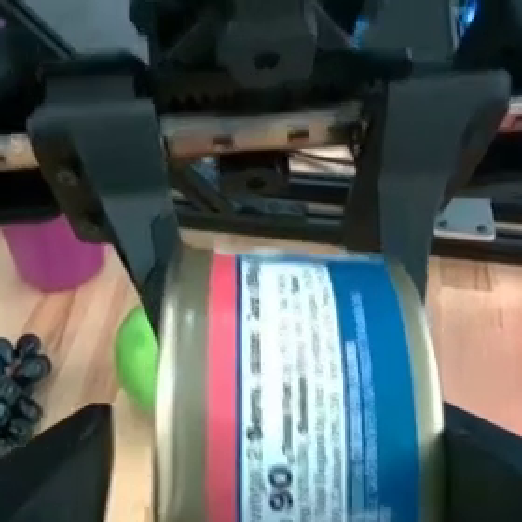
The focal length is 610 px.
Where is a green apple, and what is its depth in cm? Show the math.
Location: (135, 347)
Edge pixels: (136, 308), (136, 401)
Apparent size = 401 − 308 = 93 px
True size ≈ 5.7 cm
Distance from the camera = focal length × true size ÷ apparent size = 610 × 5.7 ÷ 93 = 37.4 cm
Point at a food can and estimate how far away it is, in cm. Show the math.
Location: (301, 407)
Edge pixels: (155, 453), (440, 453)
Apparent size = 440 − 155 = 285 px
True size ≈ 4.4 cm
Distance from the camera = focal length × true size ÷ apparent size = 610 × 4.4 ÷ 285 = 9.4 cm
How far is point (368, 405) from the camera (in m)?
0.09
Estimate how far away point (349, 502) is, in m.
0.09
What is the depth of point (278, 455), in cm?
9.0
